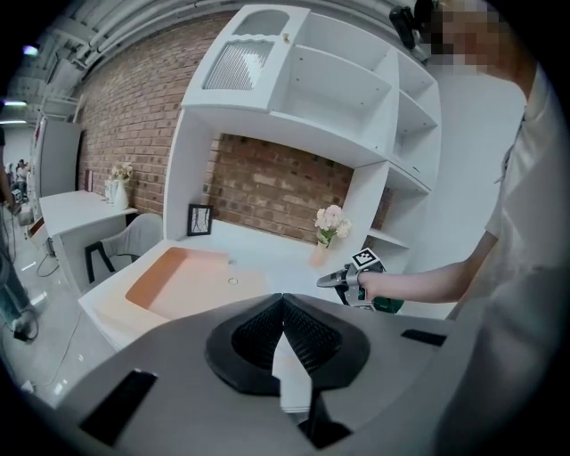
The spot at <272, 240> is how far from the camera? Roughly 67 centimeters.
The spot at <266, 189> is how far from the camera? Roughly 68 centimeters.
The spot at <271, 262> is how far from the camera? Roughly 57 centimeters.
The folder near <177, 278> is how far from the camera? Roughly 32 centimeters.
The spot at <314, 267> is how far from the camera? Roughly 61 centimeters.
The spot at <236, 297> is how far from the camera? Roughly 34 centimeters.
